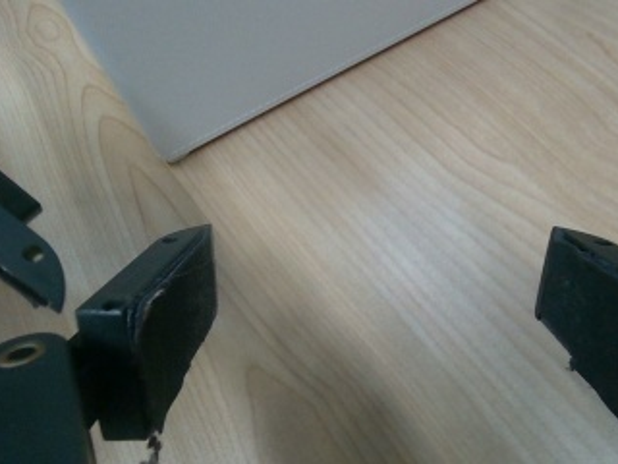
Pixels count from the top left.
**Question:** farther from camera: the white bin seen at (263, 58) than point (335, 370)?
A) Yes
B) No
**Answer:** A)

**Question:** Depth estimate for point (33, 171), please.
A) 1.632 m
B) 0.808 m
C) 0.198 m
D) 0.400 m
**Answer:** C)

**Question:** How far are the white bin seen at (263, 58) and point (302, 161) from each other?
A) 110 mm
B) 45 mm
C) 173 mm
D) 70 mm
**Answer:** B)

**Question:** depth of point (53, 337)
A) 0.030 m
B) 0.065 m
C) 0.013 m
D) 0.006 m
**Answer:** B)

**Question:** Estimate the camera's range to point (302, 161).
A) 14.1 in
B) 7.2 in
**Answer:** B)

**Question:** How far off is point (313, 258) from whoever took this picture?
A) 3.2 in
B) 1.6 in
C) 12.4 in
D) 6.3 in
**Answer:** D)

